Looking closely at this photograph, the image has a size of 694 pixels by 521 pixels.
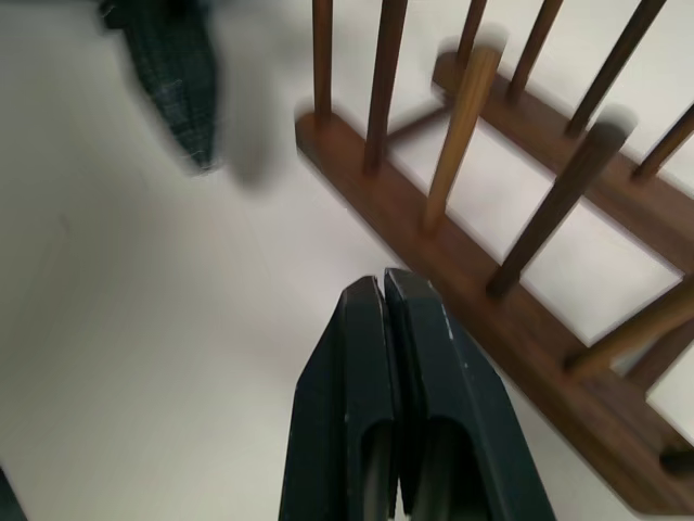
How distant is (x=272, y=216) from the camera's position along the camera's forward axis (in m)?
0.190

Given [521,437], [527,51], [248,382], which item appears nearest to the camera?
[521,437]

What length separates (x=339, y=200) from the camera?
0.646 feet

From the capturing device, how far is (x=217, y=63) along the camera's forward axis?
0.524 feet

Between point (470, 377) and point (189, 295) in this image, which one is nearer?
point (470, 377)

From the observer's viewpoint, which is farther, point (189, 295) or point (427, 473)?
point (189, 295)

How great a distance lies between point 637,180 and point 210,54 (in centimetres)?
18.9

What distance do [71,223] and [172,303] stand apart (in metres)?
0.062

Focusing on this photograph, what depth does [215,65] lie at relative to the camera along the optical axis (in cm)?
15.9

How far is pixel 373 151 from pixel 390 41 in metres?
0.047

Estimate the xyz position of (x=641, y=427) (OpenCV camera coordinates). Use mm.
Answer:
(98, 54, 139)

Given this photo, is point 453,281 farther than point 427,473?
Yes

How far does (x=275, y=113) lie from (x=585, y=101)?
0.149m

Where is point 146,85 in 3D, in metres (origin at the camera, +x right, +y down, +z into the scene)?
(-0.069, -0.062, 0.151)

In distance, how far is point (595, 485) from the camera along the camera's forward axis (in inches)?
5.45

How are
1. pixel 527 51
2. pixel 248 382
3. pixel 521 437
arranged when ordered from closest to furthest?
pixel 521 437 → pixel 248 382 → pixel 527 51

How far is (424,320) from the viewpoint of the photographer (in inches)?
2.88

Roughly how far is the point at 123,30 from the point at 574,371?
0.669 feet

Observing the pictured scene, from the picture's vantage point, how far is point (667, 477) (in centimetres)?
13.1

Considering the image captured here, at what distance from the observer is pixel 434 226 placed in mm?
177

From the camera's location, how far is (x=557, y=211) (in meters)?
0.111

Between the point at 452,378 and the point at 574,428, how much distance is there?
109mm

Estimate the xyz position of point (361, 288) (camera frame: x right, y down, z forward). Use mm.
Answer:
(4, 5, 85)
